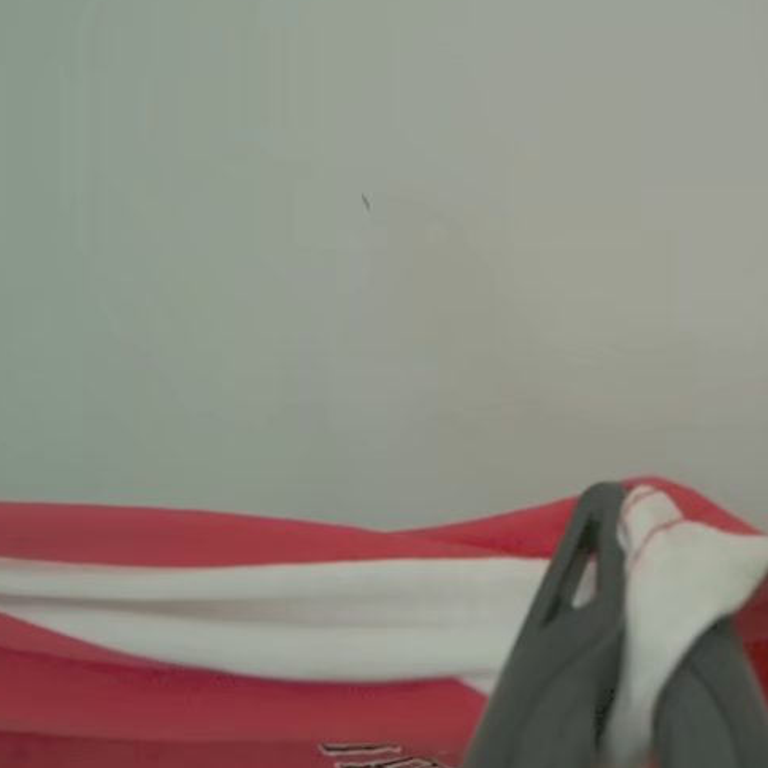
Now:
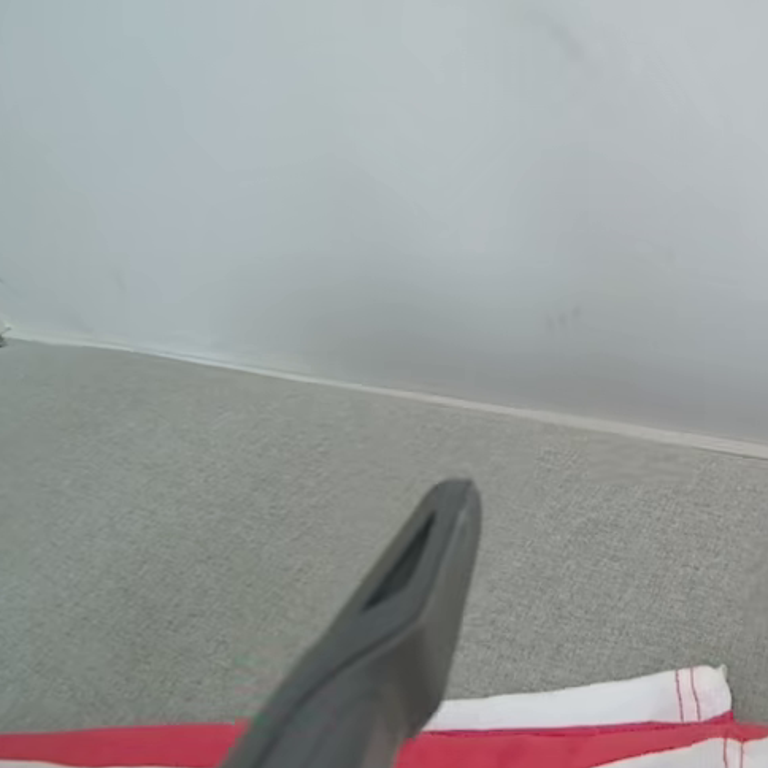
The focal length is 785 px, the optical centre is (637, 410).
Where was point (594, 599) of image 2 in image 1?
out of view
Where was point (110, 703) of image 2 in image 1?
out of view
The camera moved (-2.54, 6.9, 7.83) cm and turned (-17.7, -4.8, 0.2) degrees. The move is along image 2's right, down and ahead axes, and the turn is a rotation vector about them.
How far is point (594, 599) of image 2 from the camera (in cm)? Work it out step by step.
Same point in image 1: out of view, so can't triangulate
Depth ≈ 28.2 cm
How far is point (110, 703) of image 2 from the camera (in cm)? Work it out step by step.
Same point in image 1: out of view, so can't triangulate
Depth ≈ 28.8 cm
